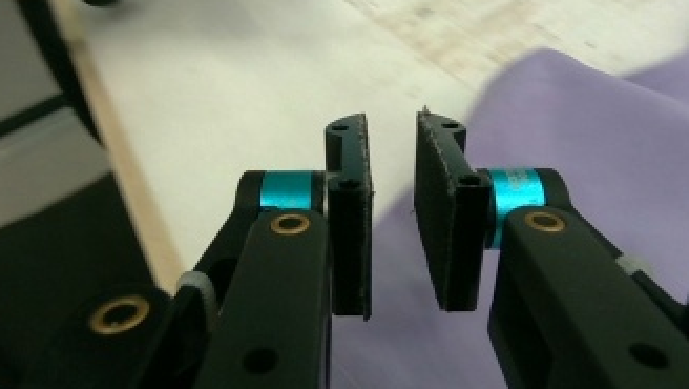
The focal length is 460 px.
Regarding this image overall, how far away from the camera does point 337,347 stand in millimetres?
148

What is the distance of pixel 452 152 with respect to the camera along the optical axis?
9.2cm

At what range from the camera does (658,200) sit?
0.504 ft

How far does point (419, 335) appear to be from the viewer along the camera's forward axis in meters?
0.146

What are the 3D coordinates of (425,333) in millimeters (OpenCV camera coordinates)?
(26, 44, 146)

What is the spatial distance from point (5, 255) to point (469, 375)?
1.065 ft

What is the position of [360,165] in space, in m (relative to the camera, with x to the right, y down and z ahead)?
(0.003, -0.006, 0.095)

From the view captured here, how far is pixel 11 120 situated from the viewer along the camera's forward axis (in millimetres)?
1279

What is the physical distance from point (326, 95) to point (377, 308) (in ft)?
0.357

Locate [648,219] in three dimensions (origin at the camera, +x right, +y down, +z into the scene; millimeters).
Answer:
(102, 8, 151)

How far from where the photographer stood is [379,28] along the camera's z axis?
0.238 m

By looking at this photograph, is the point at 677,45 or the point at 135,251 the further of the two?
the point at 135,251

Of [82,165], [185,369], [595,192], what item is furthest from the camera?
[82,165]

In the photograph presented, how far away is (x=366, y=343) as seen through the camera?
0.148 metres

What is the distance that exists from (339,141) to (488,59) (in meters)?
0.133

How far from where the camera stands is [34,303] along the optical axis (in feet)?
0.973

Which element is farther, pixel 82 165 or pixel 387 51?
pixel 82 165

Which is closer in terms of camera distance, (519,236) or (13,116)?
(519,236)

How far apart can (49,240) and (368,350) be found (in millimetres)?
276

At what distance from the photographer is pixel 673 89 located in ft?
0.577

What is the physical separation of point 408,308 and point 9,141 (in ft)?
4.850

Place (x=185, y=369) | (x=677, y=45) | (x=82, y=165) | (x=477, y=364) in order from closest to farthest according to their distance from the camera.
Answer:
(x=185, y=369), (x=477, y=364), (x=677, y=45), (x=82, y=165)
